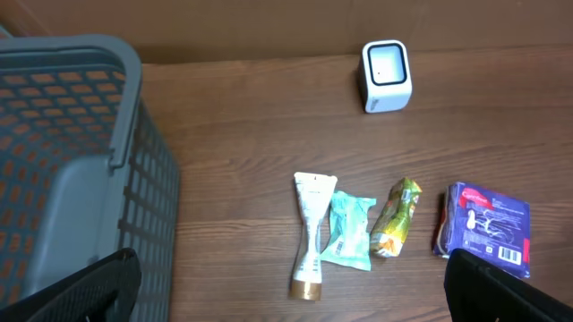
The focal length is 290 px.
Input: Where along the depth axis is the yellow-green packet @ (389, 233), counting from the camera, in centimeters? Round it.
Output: roughly 46cm
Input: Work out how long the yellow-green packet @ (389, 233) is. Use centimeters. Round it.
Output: roughly 14cm
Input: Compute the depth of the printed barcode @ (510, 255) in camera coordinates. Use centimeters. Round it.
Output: roughly 45cm
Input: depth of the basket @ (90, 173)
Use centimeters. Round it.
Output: roughly 55cm
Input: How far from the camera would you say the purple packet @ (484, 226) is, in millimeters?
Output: roughly 460mm
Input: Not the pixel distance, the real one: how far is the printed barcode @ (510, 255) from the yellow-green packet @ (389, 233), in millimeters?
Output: roughly 188mm
